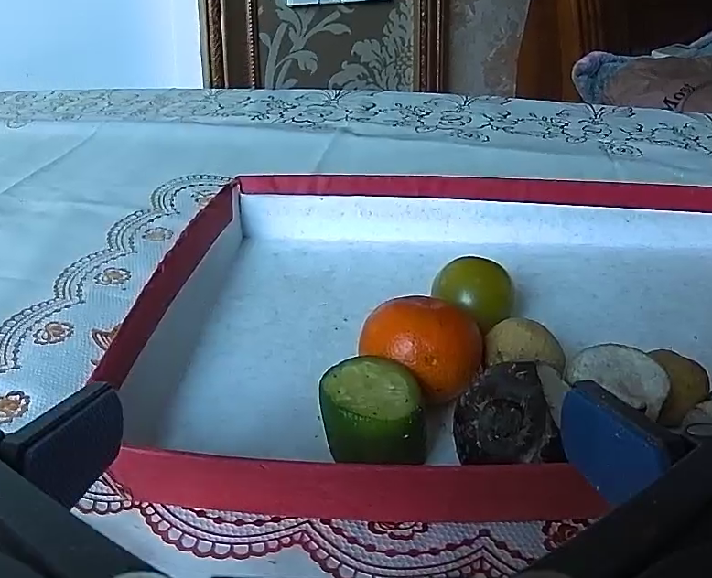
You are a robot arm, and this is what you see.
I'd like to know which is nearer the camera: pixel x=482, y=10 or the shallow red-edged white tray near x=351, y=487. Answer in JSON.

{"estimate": "shallow red-edged white tray near x=351, y=487"}

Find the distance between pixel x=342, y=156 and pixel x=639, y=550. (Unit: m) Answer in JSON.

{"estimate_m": 0.422}

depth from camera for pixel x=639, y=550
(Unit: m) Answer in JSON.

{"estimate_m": 0.068}

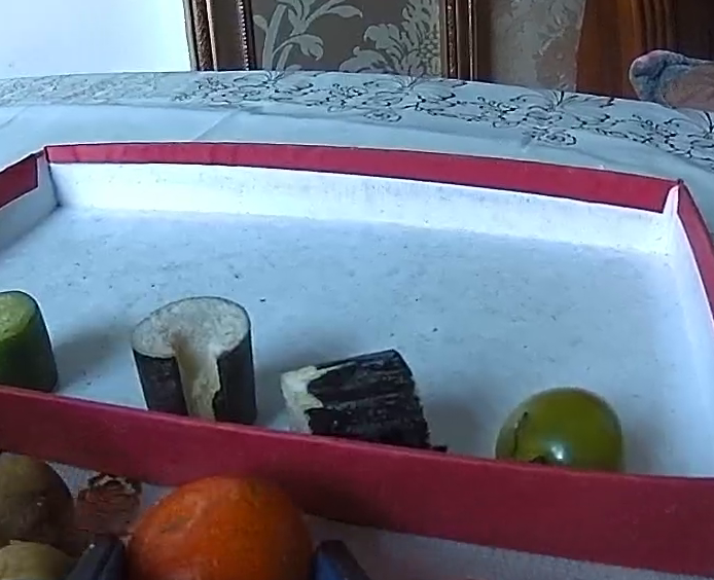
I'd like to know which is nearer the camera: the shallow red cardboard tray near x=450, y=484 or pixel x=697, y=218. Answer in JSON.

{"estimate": "shallow red cardboard tray near x=450, y=484"}

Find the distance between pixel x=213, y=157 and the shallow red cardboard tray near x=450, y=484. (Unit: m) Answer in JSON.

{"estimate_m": 0.235}

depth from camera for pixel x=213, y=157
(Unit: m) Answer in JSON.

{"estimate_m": 0.359}

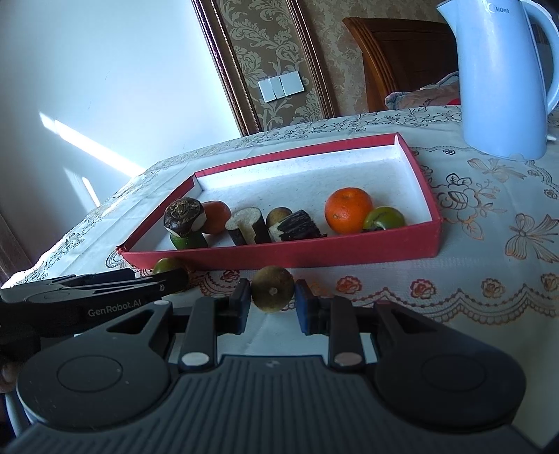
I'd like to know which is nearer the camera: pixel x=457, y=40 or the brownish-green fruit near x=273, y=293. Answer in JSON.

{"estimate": "brownish-green fruit near x=273, y=293"}

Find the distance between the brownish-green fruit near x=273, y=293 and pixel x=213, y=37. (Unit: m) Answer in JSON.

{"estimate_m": 0.968}

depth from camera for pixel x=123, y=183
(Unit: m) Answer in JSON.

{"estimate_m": 0.946}

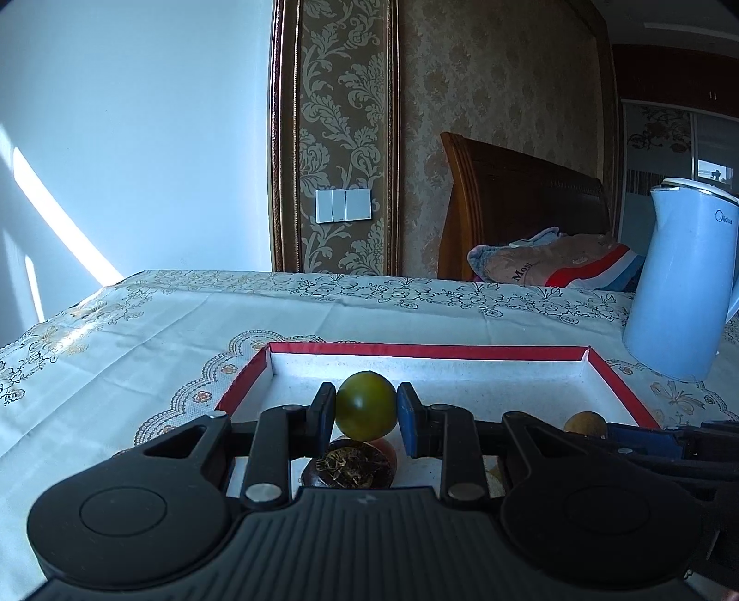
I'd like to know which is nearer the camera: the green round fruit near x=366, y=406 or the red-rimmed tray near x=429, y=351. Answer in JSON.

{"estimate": "green round fruit"}

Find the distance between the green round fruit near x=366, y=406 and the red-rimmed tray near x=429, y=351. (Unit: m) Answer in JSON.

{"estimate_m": 0.169}

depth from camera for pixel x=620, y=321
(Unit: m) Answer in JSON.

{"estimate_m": 0.430}

